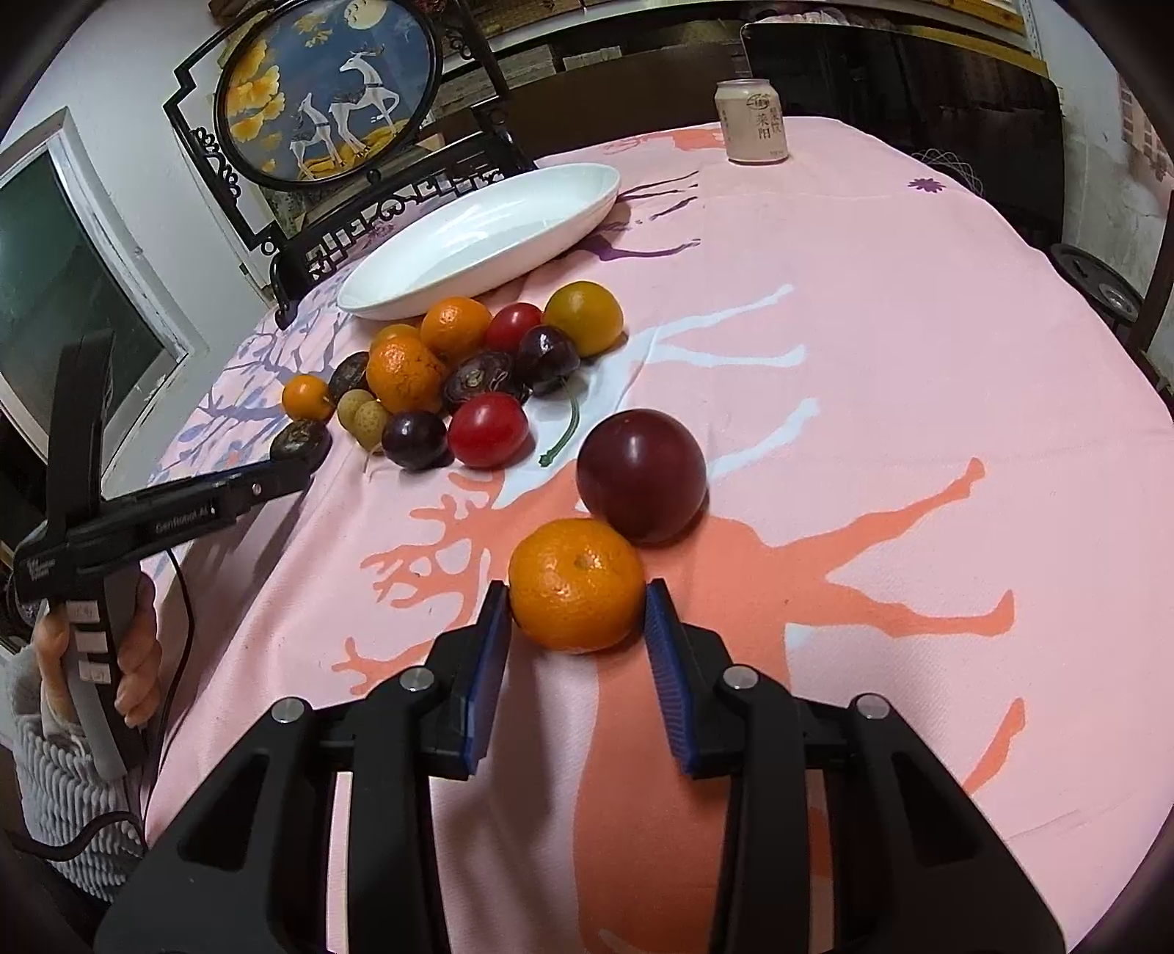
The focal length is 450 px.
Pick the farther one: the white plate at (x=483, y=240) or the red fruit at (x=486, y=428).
white plate
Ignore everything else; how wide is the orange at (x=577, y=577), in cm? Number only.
3.5
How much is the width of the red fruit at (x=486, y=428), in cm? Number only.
3.3
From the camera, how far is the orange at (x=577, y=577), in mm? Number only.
111
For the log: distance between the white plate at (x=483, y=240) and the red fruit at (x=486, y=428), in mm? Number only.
288
